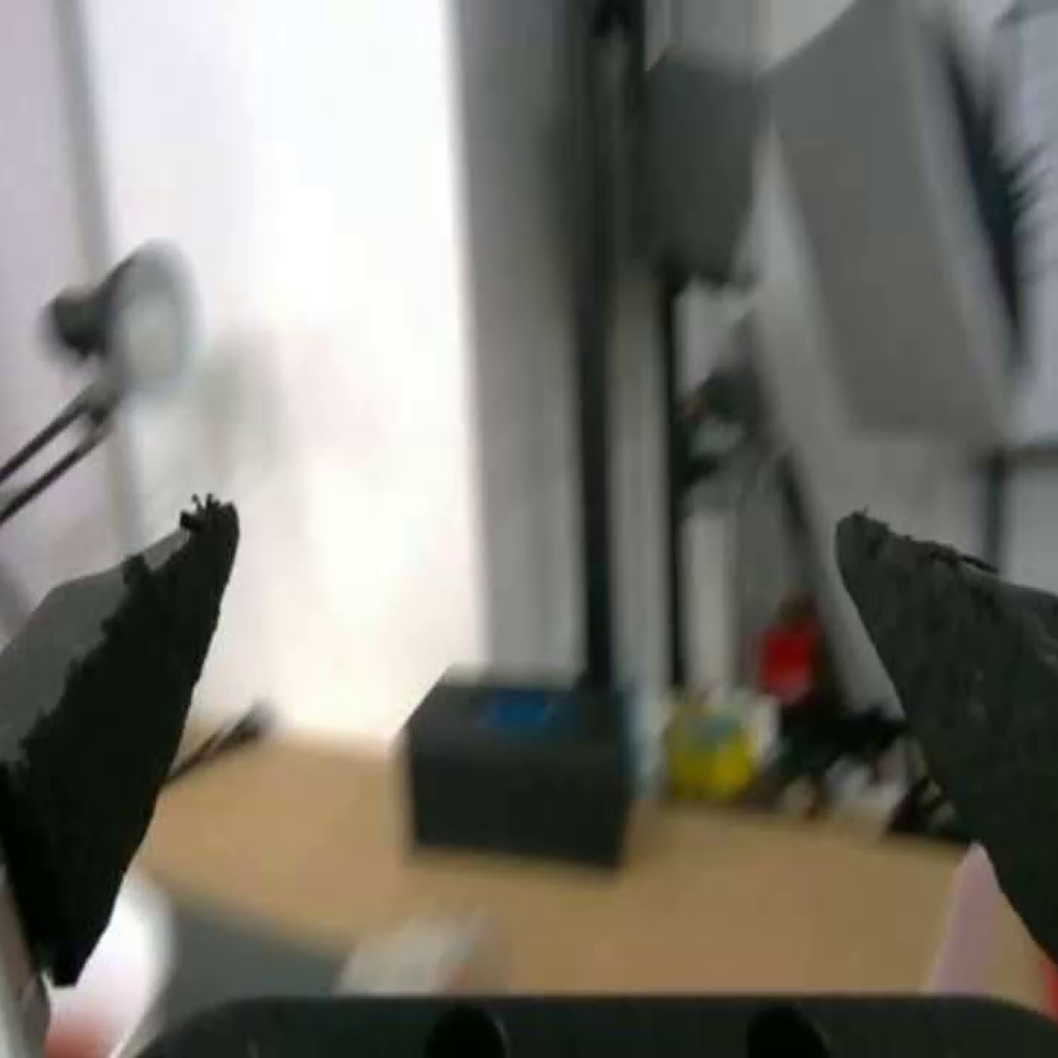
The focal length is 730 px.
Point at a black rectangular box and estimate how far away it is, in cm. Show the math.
Location: (519, 766)
Edge pixels: (406, 757), (631, 781)
Size in the image = √((631 - 406)² + (781 - 757)²) = 226 px
True size ≈ 20.0 cm
Distance from the camera = focal length × true size / size in the image = 730 × 20.0 / 226 = 64.6 cm
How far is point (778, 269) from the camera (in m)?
2.556
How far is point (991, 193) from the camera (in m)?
1.361
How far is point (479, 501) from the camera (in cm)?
78.0
